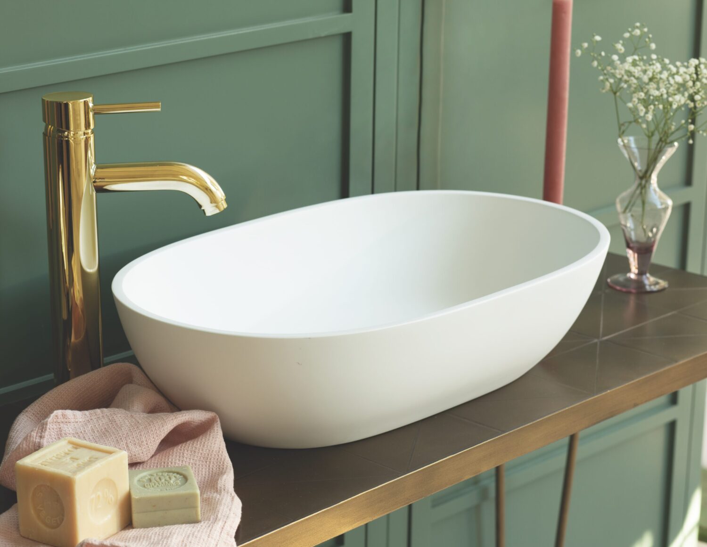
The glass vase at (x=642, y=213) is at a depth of 184 centimetres.
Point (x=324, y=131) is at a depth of 178 centimetres.
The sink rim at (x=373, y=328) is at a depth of 133 centimetres.
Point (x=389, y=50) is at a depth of 181 centimetres.
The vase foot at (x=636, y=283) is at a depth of 183 centimetres.
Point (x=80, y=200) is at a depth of 143 centimetres.
